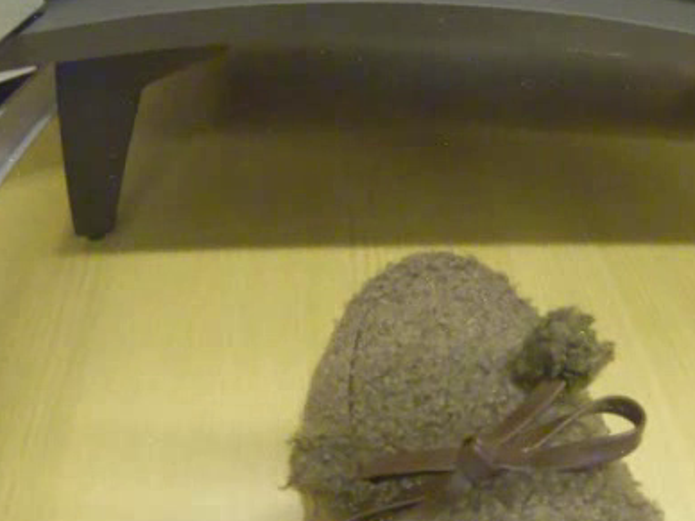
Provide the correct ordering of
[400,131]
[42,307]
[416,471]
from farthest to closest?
[400,131], [42,307], [416,471]

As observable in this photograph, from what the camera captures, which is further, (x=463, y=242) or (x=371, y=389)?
(x=463, y=242)

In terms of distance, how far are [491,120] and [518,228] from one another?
0.305 feet

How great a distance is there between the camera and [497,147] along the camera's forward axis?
0.285m

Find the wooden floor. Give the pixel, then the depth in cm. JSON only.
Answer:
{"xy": [24, 437], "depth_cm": 17.5}

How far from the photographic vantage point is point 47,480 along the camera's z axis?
0.538 feet

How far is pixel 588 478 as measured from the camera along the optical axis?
0.095m

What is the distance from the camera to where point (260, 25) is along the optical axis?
15.0cm

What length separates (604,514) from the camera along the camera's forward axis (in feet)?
0.286

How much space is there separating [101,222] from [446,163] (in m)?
0.166

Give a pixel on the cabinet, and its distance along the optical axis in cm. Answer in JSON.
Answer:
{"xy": [471, 17], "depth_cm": 15.1}

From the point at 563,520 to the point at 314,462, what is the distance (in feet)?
0.176

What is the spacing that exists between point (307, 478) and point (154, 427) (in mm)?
88

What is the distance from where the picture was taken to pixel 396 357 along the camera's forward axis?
0.126 metres

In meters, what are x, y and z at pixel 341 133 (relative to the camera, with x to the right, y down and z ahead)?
(-0.004, -0.076, 0.295)

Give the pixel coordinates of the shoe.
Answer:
(471, 437)

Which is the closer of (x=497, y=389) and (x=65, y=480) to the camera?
(x=497, y=389)

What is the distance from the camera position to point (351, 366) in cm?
12.7

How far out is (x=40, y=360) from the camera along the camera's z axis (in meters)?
0.199

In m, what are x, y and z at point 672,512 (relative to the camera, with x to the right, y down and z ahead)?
(0.107, 0.093, 0.148)
